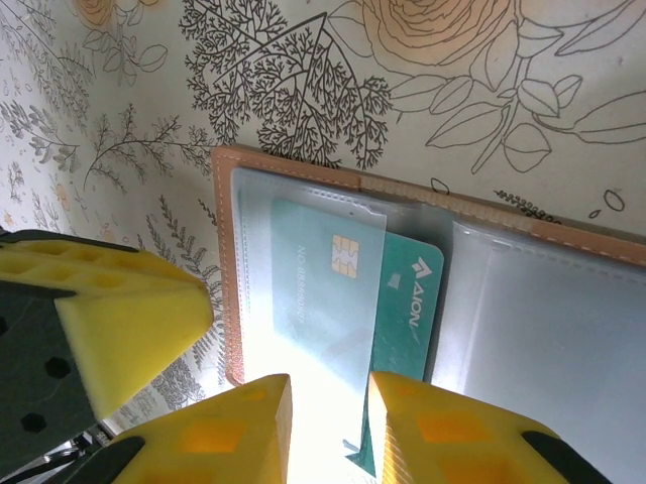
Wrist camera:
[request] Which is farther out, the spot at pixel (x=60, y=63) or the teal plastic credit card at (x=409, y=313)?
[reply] The spot at pixel (x=60, y=63), it's more distant.
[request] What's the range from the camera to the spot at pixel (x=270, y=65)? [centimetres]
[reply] Its depth is about 11.4 centimetres.
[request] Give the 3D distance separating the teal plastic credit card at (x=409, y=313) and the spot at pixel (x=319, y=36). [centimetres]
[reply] Around 7.5 centimetres, point to point.
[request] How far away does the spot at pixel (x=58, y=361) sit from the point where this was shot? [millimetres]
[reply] 99 millimetres or so.
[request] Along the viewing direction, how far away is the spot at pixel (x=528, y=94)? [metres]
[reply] Estimated at 0.078 metres.
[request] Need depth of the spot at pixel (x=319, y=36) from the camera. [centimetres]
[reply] Looks like 10.2 centimetres.
